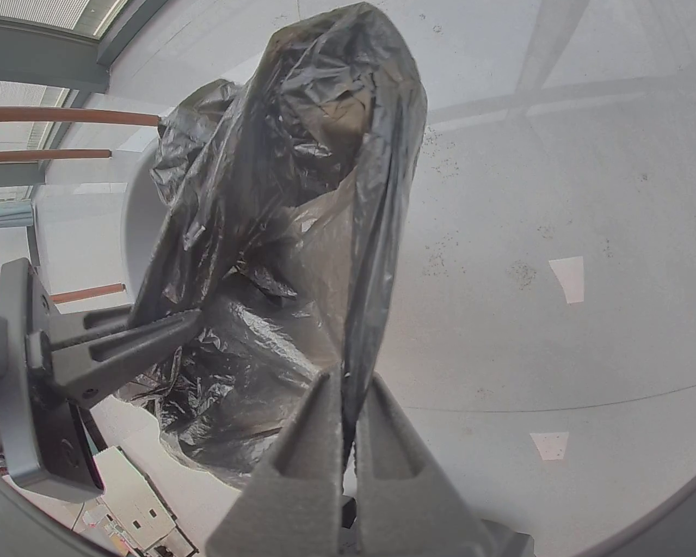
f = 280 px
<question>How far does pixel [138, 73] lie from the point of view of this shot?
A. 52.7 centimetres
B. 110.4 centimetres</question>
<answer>A</answer>
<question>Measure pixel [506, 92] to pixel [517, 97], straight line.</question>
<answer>1.4 centimetres</answer>
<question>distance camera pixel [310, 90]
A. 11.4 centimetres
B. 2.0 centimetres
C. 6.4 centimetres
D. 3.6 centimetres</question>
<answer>C</answer>
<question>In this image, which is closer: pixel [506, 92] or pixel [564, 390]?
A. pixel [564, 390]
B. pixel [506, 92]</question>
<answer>B</answer>
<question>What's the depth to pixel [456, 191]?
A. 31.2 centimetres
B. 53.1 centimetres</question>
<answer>A</answer>
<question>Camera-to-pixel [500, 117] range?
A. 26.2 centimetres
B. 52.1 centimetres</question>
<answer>A</answer>
